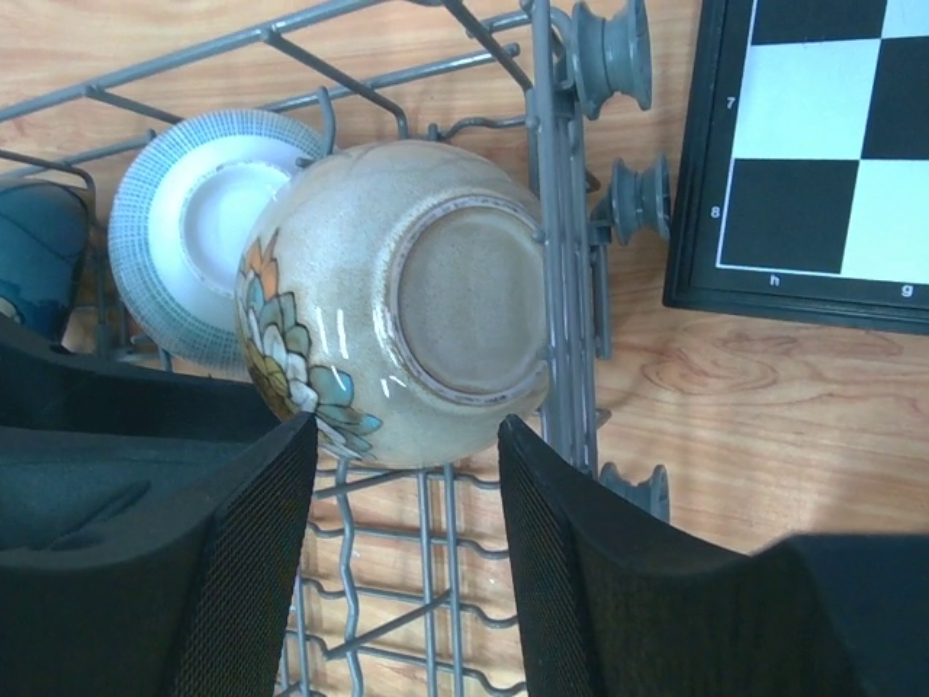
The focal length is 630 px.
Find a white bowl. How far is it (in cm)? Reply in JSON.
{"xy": [208, 173], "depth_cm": 21.0}
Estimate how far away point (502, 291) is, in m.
0.18
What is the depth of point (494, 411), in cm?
17.9
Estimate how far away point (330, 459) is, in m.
0.30
